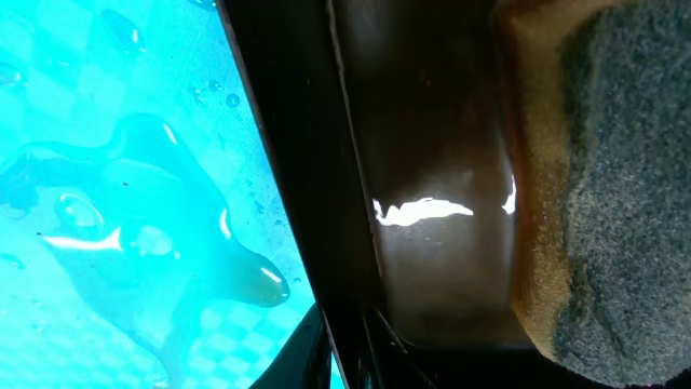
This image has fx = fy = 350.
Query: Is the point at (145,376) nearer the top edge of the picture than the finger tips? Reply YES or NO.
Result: NO.
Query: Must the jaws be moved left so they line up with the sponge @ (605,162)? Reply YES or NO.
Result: NO
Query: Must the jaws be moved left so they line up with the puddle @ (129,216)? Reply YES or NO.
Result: YES
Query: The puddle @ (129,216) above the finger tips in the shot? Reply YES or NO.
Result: YES.
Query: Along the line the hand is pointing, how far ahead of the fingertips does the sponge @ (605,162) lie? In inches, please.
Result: About 0.3 in along the axis.
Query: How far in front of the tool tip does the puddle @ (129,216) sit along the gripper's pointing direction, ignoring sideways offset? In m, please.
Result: Something like 0.037 m.
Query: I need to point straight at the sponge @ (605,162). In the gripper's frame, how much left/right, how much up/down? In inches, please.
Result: Shift 2.5 in right and 1.7 in up.
